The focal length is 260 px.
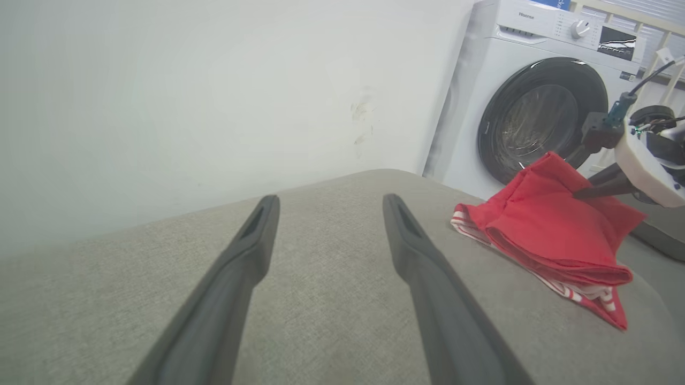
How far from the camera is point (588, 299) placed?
10.36 inches

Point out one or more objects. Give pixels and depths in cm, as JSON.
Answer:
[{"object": "washing machine", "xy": [535, 123], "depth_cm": 94.8}, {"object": "plain pale wall", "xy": [187, 107], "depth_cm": 41.1}, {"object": "bench", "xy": [331, 321], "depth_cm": 19.4}]

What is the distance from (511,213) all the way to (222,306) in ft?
1.269

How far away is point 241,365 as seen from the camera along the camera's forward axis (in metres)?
0.155

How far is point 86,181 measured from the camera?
13.69 inches

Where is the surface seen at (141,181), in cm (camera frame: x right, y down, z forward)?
(-30.8, -0.4, 39.8)

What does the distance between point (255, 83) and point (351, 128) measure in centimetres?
29.3

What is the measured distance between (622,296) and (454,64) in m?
0.873

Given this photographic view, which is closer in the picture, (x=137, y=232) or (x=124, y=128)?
(x=137, y=232)

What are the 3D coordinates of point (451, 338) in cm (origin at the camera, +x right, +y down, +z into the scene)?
(2.4, 3.3, 5.6)

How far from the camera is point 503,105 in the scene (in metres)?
0.894

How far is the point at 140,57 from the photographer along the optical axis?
0.347m

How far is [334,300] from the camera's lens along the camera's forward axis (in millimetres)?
212

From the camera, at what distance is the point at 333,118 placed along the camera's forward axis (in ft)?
2.141

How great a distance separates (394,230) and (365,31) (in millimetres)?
657

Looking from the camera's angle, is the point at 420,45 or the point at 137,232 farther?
the point at 420,45

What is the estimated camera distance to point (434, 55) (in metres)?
0.851
